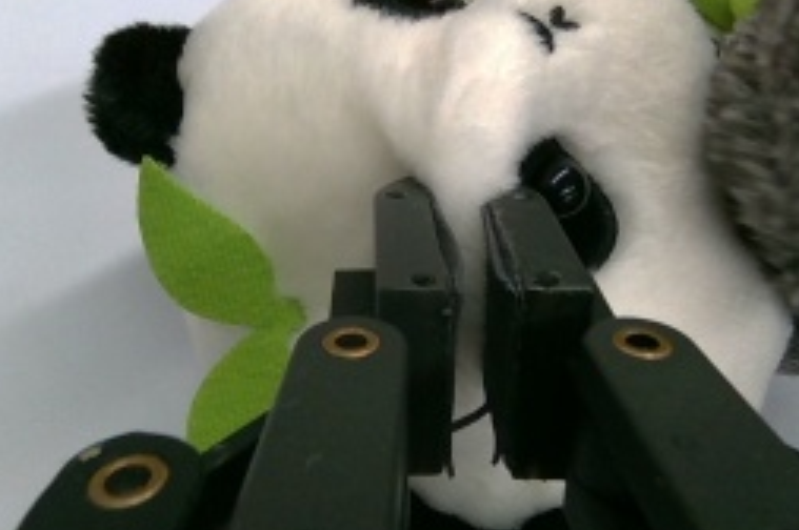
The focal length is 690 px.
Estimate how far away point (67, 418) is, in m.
0.166
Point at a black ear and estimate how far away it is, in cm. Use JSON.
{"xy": [137, 96], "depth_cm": 12.8}
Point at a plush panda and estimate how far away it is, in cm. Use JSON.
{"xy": [481, 61], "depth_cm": 11.6}
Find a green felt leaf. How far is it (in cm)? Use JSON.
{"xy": [206, 257], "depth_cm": 12.4}
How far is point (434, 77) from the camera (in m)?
0.112
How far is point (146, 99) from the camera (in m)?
0.129
